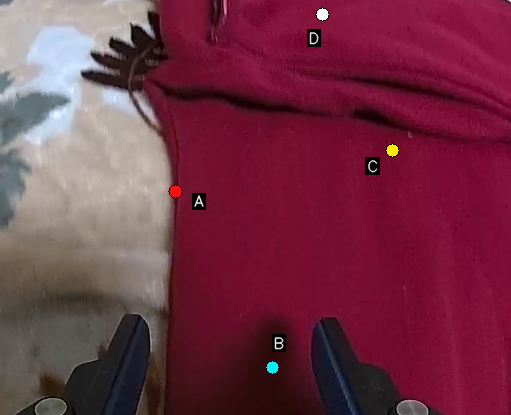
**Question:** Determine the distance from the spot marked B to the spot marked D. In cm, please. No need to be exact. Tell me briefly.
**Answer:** About 19 cm, straight-line.

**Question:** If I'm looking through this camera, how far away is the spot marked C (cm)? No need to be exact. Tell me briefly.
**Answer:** 21 cm.

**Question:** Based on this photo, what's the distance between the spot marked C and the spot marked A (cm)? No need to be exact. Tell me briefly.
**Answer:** roughly 11 cm

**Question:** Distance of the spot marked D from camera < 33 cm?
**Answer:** Yes

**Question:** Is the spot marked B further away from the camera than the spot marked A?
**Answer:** No

